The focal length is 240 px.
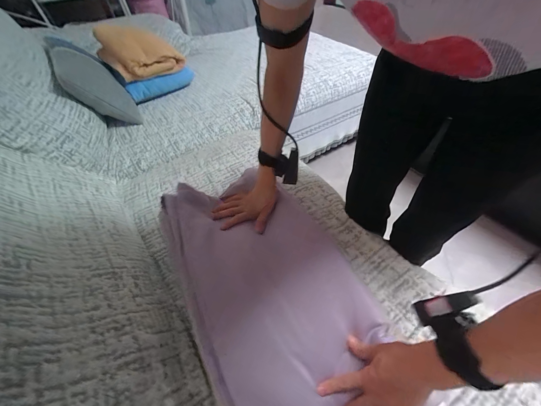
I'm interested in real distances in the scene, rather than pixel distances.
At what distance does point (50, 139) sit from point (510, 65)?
34.89 inches

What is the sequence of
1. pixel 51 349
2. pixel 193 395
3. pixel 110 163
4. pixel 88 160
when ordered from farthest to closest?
pixel 110 163 → pixel 88 160 → pixel 193 395 → pixel 51 349

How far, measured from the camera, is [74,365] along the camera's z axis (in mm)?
269

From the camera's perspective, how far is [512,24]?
0.504ft

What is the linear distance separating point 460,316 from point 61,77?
120.3 cm

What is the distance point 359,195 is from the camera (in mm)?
565

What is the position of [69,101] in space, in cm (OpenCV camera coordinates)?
(-64.1, -32.3, 75.1)

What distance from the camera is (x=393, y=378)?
0.992 ft

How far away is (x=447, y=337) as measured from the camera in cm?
27.1

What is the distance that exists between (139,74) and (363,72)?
1.01 metres

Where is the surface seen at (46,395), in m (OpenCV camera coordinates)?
(-0.220, 0.190, 0.232)

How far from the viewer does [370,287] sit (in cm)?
46.5

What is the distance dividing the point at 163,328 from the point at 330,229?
37.3cm

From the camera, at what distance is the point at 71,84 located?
797mm

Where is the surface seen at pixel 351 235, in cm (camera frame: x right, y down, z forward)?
(18.1, 7.2, 52.3)

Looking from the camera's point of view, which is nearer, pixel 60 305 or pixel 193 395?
pixel 60 305

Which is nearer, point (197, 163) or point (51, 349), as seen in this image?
point (51, 349)

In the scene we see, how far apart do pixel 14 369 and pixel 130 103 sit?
98.2 cm

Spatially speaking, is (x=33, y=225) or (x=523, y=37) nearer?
(x=523, y=37)

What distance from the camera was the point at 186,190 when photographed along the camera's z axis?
51.5 cm

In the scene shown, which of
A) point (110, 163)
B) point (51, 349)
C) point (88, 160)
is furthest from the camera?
point (110, 163)

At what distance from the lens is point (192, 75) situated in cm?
113.3

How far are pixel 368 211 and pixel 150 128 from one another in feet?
2.73
